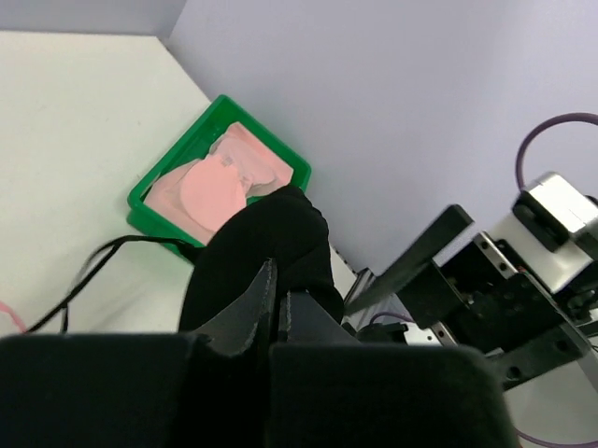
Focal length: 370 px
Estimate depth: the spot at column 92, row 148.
around 54.8cm
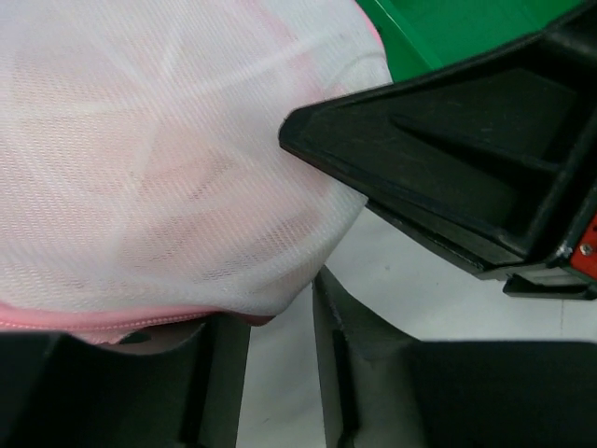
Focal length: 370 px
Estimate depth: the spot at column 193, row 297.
around 10.4cm
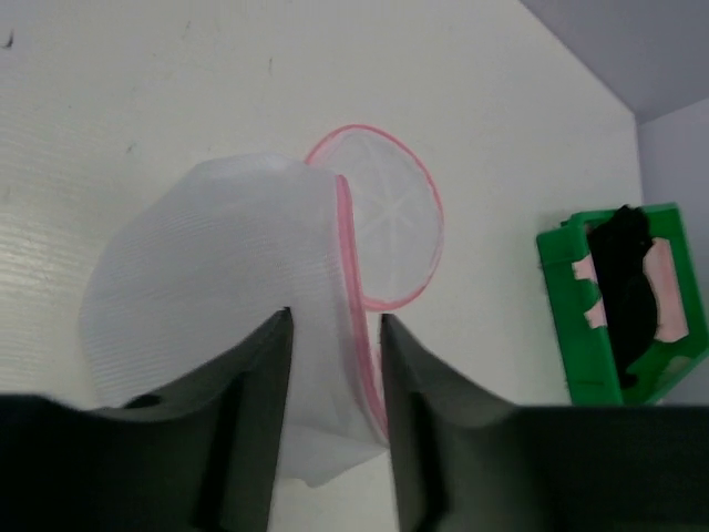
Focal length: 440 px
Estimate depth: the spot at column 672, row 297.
around 70.0cm
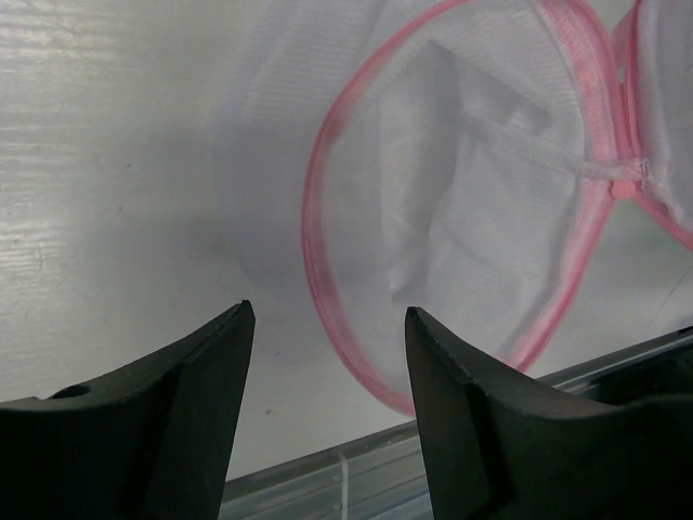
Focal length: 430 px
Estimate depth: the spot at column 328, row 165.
around 23.5cm
